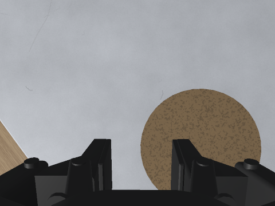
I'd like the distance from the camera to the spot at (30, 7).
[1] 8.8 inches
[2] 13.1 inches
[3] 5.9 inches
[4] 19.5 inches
[1] 8.8 inches
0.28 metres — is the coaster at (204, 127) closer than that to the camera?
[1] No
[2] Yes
[2] Yes
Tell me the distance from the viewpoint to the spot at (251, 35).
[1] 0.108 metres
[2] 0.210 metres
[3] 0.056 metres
[2] 0.210 metres
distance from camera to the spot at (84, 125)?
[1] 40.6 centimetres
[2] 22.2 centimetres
[2] 22.2 centimetres
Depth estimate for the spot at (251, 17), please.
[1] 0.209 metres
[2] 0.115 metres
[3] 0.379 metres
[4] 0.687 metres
[1] 0.209 metres
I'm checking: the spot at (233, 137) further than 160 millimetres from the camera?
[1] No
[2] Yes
[2] Yes
